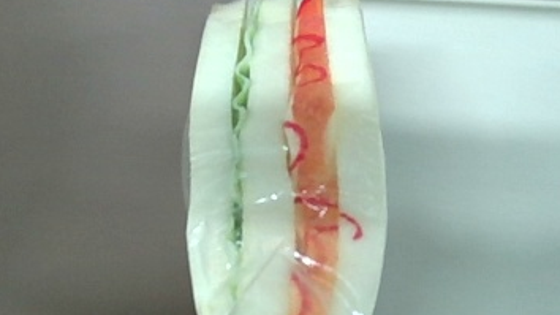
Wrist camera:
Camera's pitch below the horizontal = 76 degrees
